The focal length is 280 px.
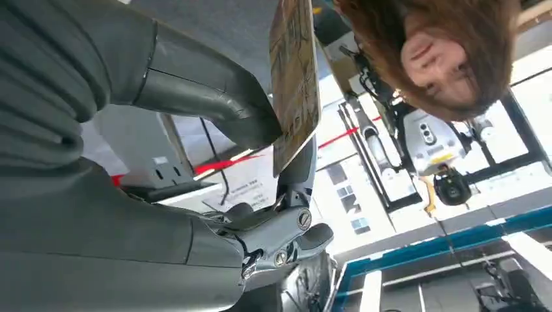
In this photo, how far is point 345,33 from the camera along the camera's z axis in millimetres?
2821

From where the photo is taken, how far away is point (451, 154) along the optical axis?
154.7 cm

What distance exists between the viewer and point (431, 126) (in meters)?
1.555

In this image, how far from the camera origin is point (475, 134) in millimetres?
1552

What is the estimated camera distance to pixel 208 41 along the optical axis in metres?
1.983

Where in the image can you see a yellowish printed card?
[296,77]

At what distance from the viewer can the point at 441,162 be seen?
1574mm

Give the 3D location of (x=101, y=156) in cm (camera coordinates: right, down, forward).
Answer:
(-193.7, -1.1, 310.6)

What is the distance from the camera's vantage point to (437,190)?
5.579ft

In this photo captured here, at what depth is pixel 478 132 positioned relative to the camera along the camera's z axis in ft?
5.004
